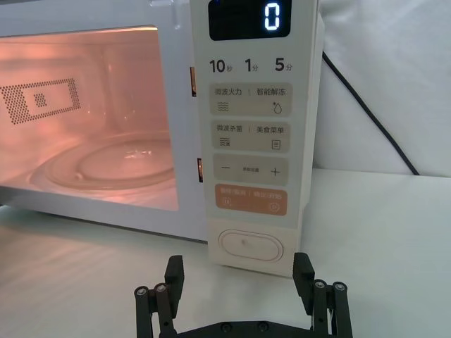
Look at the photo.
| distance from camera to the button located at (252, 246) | 0.247 m |
